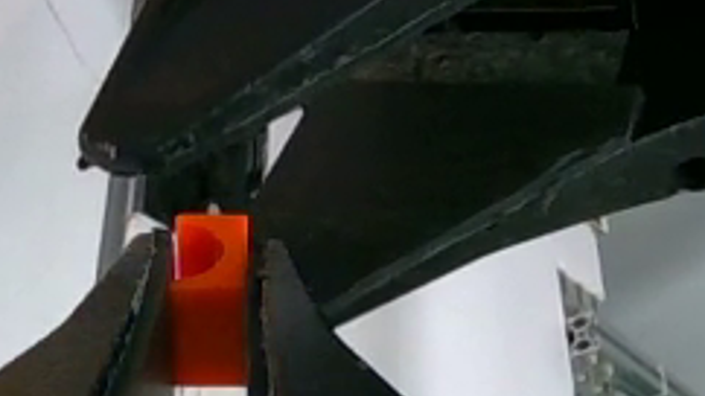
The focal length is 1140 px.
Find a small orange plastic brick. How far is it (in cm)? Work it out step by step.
Location: (208, 292)
Edges: (209, 216), (209, 385)
Size in the image = 385 − 216 = 169 px
Actual size ≈ 2.1 cm
Distance from the camera = focal length × actual size / size in the image = 1140 × 2.1 / 169 = 14.2 cm
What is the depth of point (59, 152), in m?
0.577
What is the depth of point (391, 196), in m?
0.173
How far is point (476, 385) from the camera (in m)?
0.831
